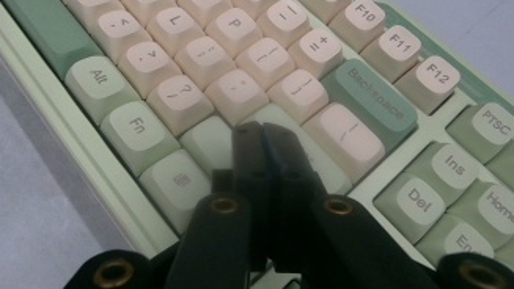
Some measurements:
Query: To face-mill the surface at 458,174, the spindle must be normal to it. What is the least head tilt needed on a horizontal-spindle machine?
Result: roughly 80°
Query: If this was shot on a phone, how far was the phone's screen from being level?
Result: roughly 31°
